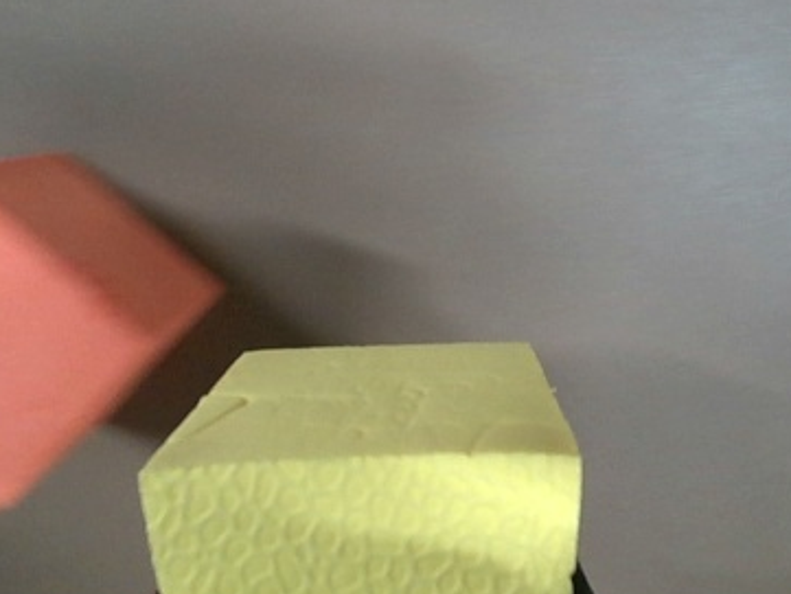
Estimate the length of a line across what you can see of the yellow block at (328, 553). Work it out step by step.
Physical span: about 5.9 cm
Edges: (152, 553), (575, 553)
Span in pixels = 575 - 152 = 423 px
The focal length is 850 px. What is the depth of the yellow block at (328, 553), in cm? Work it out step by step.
Distance from the camera = focal length * physical span / span in pixels = 850 * 5.9 / 423 = 11.9 cm
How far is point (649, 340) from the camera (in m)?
0.251
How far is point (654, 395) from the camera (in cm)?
25.4
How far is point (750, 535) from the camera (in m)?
0.261
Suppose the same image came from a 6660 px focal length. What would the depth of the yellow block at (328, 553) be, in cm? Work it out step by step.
Distance from the camera = focal length * physical span / span in pixels = 6660 * 5.9 / 423 = 92.9 cm
